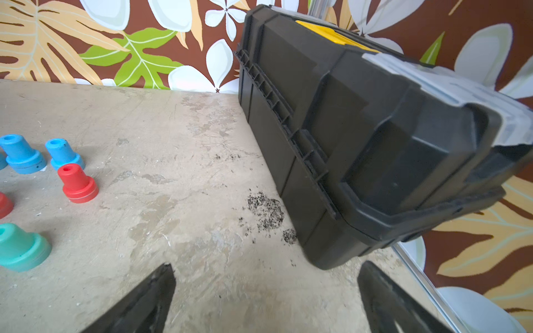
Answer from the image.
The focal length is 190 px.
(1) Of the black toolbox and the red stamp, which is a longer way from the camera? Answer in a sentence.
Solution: Given the black toolbox and the red stamp, the farther one from the lens is the red stamp.
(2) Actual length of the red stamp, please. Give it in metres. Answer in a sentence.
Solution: The object referred to as the red stamp is roughly 0.042m long.
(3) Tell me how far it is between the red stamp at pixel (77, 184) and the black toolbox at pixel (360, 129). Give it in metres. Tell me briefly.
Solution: Straight-line distance, the red stamp to the black toolbox: 0.274m.
